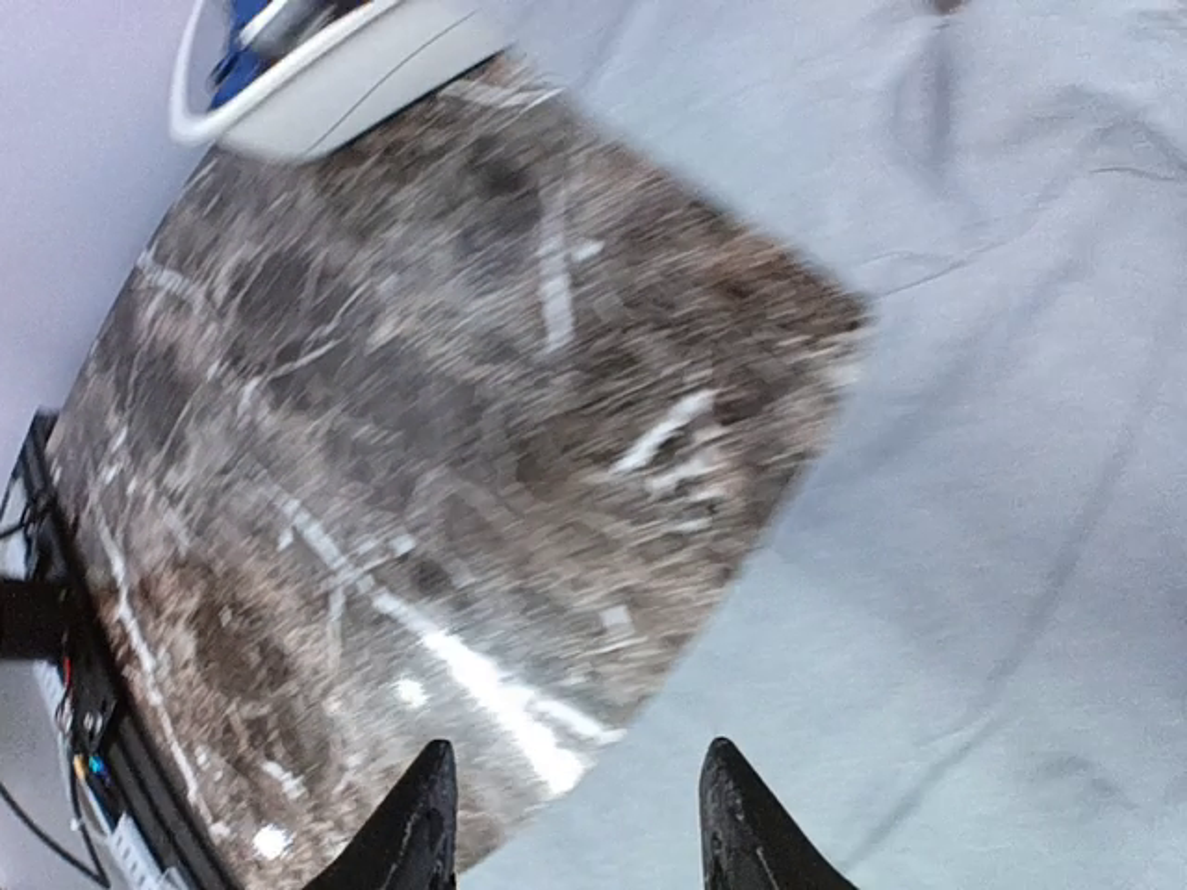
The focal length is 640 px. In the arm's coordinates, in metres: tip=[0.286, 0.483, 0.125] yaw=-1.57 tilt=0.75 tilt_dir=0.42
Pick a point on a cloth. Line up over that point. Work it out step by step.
Cloth: pixel (941, 659)
Where the gripper would land: (703, 678)
Error right in the image ≈ 0.077 m
Error up in the image ≈ 0.003 m
Image right, in the arm's axes = (cos(yaw), sin(yaw)) = (cos(-1.57), sin(-1.57)) = (0.001, -1.000)
Image up, in the arm's axes = (-sin(yaw), cos(yaw)) = (1.000, 0.001)
Move = error right × image right + error up × image up = 0.077 × (0.001, -1.000) + 0.003 × (1.000, 0.001) = (0.003, -0.077) m
New position = tip + move = (0.286, 0.483) + (0.003, -0.077) = (0.289, 0.406) m
Distance to move = √(0.003² + (-0.077)²) = 0.077 m
Already lined up (within 0.02 m)? 0.077 ≥ 0.02, so no
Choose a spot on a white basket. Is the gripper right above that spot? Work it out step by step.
White basket: pixel (394, 50)
Where the gripper would land: (703, 678)
Error right in the image ≈ -0.117 m
Error up in the image ≈ 0.269 m
Image right, in the arm's axes = (cos(yaw), sin(yaw)) = (cos(-1.57), sin(-1.57)) = (0.001, -1.000)
Image up, in the arm's axes = (-sin(yaw), cos(yaw)) = (1.000, 0.001)
Move = error right × image right + error up × image up = -0.117 × (0.001, -1.000) + 0.269 × (1.000, 0.001) = (0.269, 0.117) m
New position = tip + move = (0.286, 0.483) + (0.269, 0.117) = (0.555, 0.600) m
Distance to move = √(0.269² + 0.117²) = 0.293 m
Lined up (within 0.02 m)? 0.293 ≥ 0.02, so no
